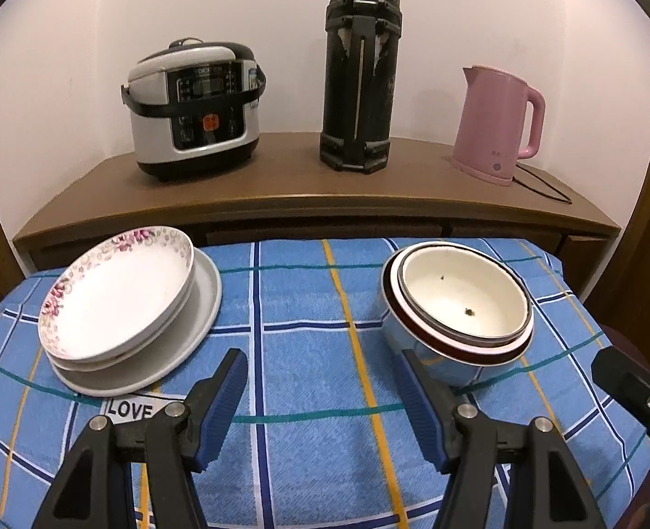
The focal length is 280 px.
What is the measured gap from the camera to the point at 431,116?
652mm

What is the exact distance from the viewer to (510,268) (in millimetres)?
317

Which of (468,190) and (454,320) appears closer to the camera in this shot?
(454,320)

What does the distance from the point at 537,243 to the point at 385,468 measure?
519mm

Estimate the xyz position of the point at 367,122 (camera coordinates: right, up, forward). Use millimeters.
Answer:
(60, 199, 357)

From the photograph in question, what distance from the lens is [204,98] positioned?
29.5 cm

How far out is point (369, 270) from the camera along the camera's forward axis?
0.292 meters

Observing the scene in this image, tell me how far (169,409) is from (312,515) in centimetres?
11.5

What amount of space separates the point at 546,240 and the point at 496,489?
19.98 inches

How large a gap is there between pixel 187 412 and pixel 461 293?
9.19 inches

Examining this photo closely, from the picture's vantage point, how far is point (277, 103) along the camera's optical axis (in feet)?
1.935

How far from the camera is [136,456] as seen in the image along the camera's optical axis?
55 mm

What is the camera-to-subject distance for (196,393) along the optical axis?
0.265ft

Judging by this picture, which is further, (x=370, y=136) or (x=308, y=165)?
(x=308, y=165)

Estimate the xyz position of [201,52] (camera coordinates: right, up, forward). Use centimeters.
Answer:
(-15.3, 27.3, 25.7)

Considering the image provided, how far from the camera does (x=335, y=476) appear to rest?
0.134 m

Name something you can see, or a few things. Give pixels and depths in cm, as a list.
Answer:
- nested bowls [458,308]: 23.0 cm
- kettle [496,123]: 40.8 cm
- cloth [307,295]: 25.5 cm
- top plate [119,292]: 23.4 cm

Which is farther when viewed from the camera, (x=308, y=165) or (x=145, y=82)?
(x=308, y=165)
